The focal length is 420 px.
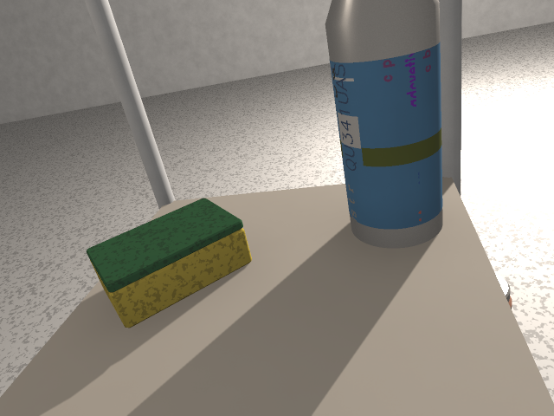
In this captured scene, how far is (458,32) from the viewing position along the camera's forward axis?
1.001ft

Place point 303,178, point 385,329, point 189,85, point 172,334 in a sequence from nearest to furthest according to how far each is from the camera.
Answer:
point 385,329 < point 172,334 < point 303,178 < point 189,85

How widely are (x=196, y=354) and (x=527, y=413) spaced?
0.16m

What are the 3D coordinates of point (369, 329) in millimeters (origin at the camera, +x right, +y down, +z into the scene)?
(48, 64, 222)

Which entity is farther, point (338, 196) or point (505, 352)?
point (338, 196)

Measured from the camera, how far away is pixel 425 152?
25.3 cm

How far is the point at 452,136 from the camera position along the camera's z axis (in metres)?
0.34

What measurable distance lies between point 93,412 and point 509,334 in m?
0.21

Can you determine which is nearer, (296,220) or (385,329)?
(385,329)

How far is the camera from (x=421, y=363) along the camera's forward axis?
19.7 cm

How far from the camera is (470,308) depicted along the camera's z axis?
222 millimetres

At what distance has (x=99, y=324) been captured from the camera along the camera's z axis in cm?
27.0

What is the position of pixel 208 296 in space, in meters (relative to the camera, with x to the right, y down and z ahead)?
(-0.045, 0.058, 0.274)

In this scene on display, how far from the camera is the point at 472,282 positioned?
239 mm

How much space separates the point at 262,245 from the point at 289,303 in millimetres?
73

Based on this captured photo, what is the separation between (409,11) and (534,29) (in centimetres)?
268.5

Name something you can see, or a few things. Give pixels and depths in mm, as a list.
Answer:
- sponge [169,259]: 261 mm

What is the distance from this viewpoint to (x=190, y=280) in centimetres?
27.3
